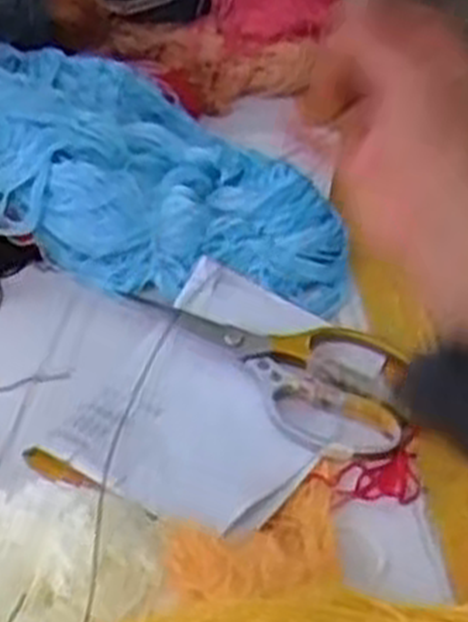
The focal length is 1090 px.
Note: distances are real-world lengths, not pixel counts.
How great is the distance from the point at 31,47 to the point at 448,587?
0.545m

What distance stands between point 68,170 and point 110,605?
1.110 feet

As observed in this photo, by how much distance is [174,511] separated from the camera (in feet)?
2.017

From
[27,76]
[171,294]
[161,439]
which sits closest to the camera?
[161,439]

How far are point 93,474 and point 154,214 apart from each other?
8.44 inches

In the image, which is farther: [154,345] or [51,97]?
[51,97]

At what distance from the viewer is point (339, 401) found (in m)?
0.699

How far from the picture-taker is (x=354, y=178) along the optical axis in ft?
1.533

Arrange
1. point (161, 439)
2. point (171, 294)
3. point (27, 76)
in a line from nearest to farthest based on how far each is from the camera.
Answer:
point (161, 439) → point (171, 294) → point (27, 76)

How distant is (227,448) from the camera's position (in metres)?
0.670

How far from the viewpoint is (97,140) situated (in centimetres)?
80.0

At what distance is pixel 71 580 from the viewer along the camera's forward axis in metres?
0.531

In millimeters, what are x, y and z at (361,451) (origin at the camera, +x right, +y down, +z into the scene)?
(80, 87, 677)

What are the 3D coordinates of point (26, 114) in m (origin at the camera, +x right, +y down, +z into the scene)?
(-0.151, -0.143, 0.796)

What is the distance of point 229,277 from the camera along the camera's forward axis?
2.513ft

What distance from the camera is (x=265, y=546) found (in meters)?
0.598

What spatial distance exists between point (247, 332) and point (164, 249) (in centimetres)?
8.6

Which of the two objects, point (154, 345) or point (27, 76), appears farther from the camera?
point (27, 76)

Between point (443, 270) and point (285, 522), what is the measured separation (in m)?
0.264

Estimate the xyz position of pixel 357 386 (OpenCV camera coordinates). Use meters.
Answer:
(0.080, 0.049, 0.707)

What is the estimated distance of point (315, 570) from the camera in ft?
1.919

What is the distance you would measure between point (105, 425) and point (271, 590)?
0.169 meters
